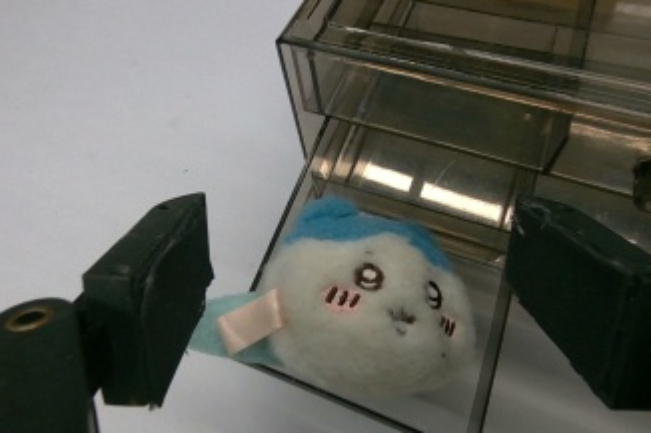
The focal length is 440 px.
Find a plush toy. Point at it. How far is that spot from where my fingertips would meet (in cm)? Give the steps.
Where the fingertips would meet: at (355, 218), depth ~ 11.2 cm
Plush toy: at (368, 304), depth ~ 11.2 cm
Forward = object depth - fingertip depth = 11.2 - 11.2 = 0.0 cm
Right of the fingertips ~ 0.3 cm
Down from the fingertips ~ 2.2 cm
Total distance = sqrt(forward**2 + right**2 + down**2) = sqrt(0.0**2 + 0.3**2 + 2.2**2) = 2.2 cm
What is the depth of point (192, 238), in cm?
8.3
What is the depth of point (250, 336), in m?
0.111
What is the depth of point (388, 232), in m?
0.125
